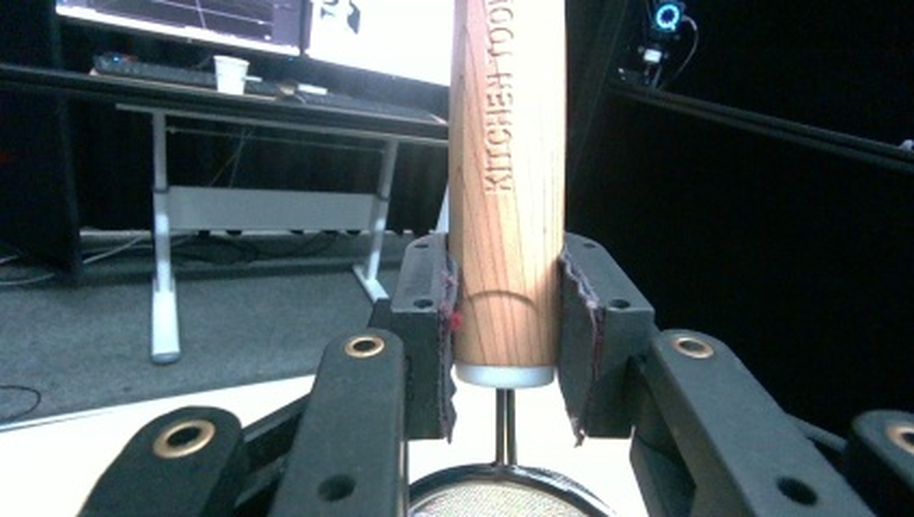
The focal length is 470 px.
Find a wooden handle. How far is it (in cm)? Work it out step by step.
Location: (505, 182)
Edge pixels: (449, 184), (563, 184)
Size in pixels = 563 − 449 = 114 px
Real size ≈ 2.4 cm
Depth = focal length × real size ÷ size in pixels = 470 × 2.4 ÷ 114 = 9.9 cm
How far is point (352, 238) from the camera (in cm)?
221.3
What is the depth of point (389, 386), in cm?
6.4
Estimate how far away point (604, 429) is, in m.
0.08
